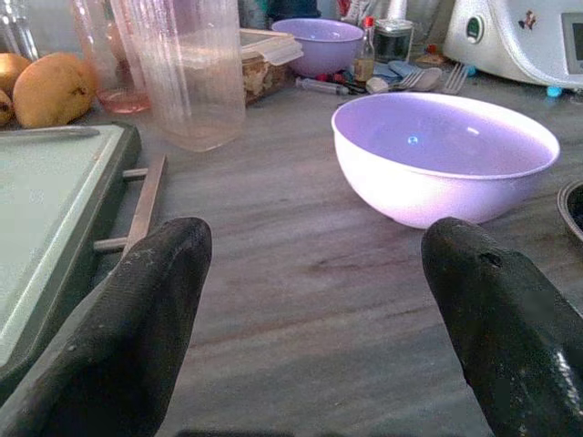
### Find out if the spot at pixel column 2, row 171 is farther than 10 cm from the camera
Yes

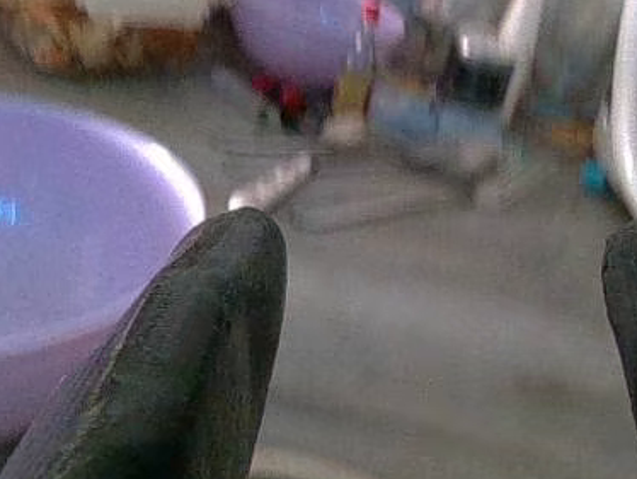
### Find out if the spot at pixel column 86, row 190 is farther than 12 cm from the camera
Yes

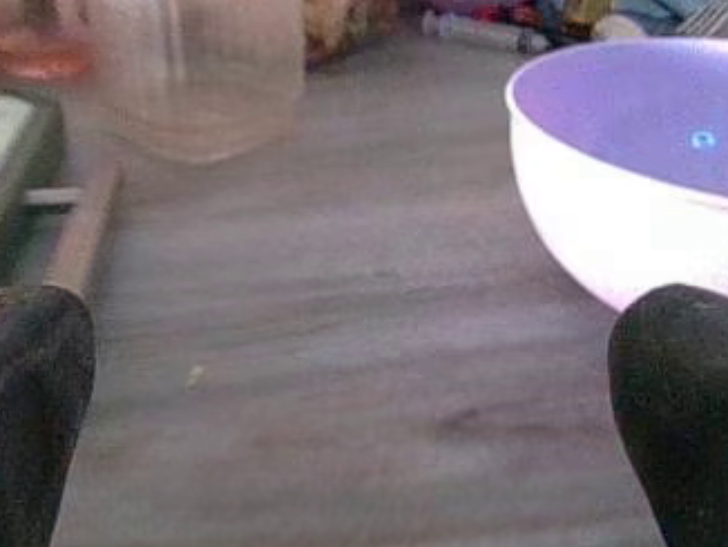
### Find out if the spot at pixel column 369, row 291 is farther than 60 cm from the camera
No

